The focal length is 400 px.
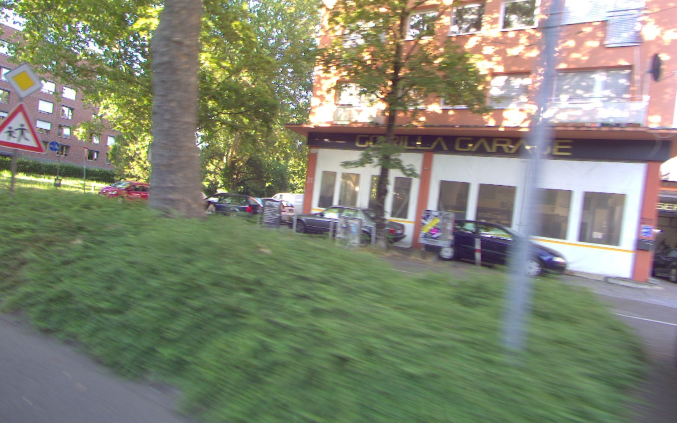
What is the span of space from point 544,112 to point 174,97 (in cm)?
507

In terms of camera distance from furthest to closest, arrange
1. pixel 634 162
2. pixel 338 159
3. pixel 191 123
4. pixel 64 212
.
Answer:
pixel 338 159, pixel 634 162, pixel 191 123, pixel 64 212

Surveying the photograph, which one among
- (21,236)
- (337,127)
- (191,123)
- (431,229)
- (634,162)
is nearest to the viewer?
(21,236)

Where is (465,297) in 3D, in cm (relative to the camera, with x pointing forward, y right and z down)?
(496, 153, 101)

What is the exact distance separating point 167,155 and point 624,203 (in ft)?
46.0

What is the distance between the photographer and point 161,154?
603 cm

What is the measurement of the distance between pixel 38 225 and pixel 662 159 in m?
16.1

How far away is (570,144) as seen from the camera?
46.5 feet

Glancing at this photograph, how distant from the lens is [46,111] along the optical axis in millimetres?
61513

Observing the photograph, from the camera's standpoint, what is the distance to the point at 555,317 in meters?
4.11

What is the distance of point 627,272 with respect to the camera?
13409mm

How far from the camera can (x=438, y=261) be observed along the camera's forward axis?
13793mm

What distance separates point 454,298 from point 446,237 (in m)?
7.31

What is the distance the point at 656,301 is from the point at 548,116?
10916 millimetres

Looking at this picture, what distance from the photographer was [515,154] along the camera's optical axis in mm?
15020

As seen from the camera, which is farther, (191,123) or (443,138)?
(443,138)

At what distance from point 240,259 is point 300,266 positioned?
554 mm

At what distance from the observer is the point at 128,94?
26.2 m

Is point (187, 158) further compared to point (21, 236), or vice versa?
point (187, 158)

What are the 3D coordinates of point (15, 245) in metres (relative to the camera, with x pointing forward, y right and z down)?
(4.90, -4.03, 0.41)

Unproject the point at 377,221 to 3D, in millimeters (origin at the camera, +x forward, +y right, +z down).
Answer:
(13417, 1275, 312)

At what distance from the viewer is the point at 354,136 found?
1802 centimetres

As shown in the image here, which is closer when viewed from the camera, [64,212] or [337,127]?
[64,212]
